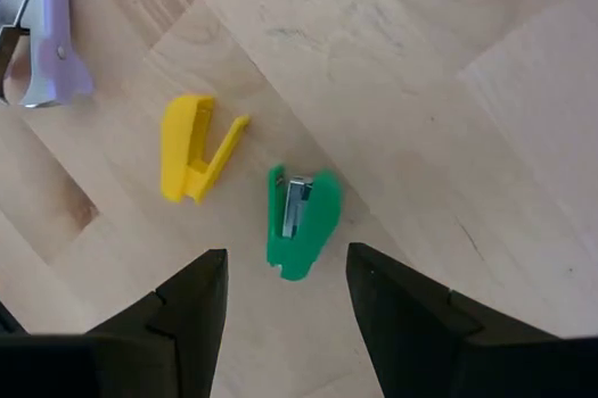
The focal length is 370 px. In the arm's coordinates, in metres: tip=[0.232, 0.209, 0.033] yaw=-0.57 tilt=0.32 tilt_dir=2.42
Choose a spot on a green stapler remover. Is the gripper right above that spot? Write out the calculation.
Green stapler remover: at (301, 220)
Where the gripper would land: (299, 233)
Gap right in the image ≈ 0.000 m
Gap up in the image ≈ 0.004 m
Image right, in the arm's axes = (cos(yaw), sin(yaw)) = (cos(-0.57), sin(-0.57)) = (0.842, -0.540)
Image up, in the arm's axes = (-sin(yaw), cos(yaw)) = (0.540, 0.842)
Move = gap right · image right + gap up · image up = 0.000 · (0.842, -0.540) + 0.004 · (0.540, 0.842) = (0.002, 0.003) m
New position = tip + move = (0.232, 0.209) + (0.002, 0.003) = (0.234, 0.212) m
Length of the move = √(0.002² + 0.003²) = 0.004 m
Lined up (within 0.02 m)? 0.004 < 0.02, so yes
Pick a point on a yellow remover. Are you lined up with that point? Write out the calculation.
Yellow remover: at (195, 148)
Where the gripper would land: (299, 233)
Gap right in the image ≈ -0.040 m
Gap up in the image ≈ 0.027 m
Image right, in the arm's axes = (cos(yaw), sin(yaw)) = (cos(-0.57), sin(-0.57)) = (0.842, -0.540)
Image up, in the arm's axes = (-sin(yaw), cos(yaw)) = (0.540, 0.842)
Move = gap right · image right + gap up · image up = -0.040 · (0.842, -0.540) + 0.027 · (0.540, 0.842) = (-0.019, 0.044) m
New position = tip + move = (0.232, 0.209) + (-0.019, 0.044) = (0.213, 0.253) m
Length of the move = √((-0.019)² + 0.044²) = 0.048 m
Lined up (within 0.02 m)? 0.048 ≥ 0.02, so no
